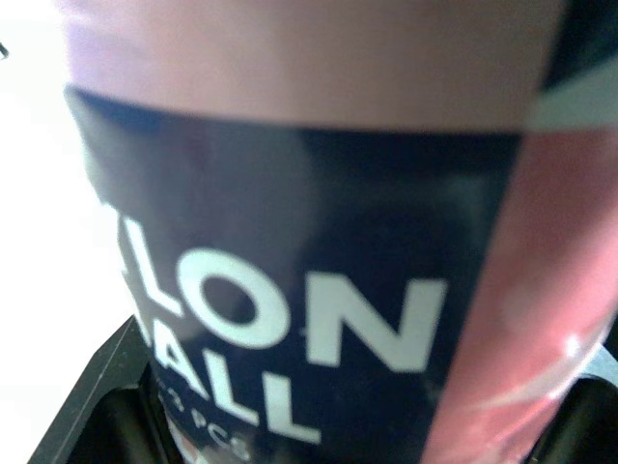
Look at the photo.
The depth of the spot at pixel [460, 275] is 3.2 centimeters.
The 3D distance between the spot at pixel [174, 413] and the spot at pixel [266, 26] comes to 5.9 centimeters.
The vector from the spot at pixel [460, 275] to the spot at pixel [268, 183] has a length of 1.8 centimeters.
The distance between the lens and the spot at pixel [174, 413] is 6.1 centimeters.
